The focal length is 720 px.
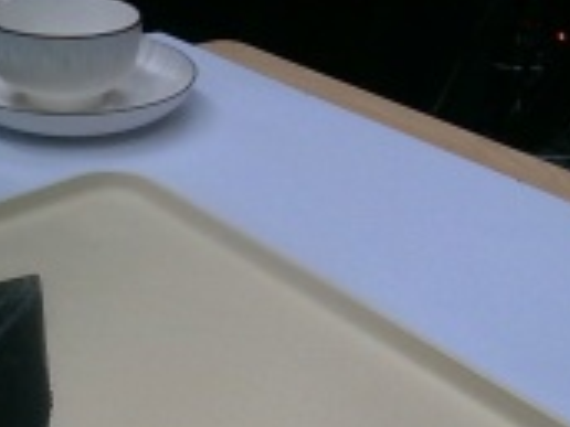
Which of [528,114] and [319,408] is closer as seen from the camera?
[319,408]

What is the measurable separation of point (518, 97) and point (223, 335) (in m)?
1.690

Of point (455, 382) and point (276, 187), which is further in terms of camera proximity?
point (276, 187)

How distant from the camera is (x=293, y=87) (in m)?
0.626

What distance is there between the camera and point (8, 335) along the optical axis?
7.7cm

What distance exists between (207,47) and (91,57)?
0.287 m

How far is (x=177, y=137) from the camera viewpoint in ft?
1.690

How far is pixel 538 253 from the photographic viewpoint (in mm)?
429

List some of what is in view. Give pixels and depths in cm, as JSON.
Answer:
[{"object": "tray", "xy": [220, 385], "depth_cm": 29.9}, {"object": "cup", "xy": [57, 41], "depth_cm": 46.3}]

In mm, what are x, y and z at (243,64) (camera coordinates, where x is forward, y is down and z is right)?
(725, -145, -42)

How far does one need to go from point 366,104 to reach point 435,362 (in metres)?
0.380

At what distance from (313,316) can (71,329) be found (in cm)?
11.4

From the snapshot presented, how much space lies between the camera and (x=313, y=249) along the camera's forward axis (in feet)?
1.325

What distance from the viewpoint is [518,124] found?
1.927 metres

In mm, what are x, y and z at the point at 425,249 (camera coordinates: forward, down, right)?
(417, 22, 80)

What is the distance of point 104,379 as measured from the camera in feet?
0.967

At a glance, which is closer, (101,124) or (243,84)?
(101,124)

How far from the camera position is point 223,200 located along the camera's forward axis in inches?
17.43
